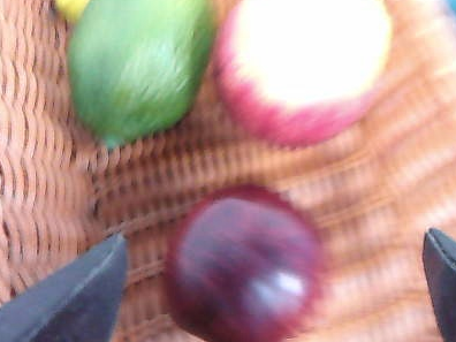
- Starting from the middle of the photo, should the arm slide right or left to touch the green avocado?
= left
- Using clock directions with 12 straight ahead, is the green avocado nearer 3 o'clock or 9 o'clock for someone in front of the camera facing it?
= 3 o'clock
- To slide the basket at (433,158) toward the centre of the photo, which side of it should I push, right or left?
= right
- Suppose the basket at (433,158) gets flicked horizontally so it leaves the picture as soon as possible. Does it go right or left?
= right
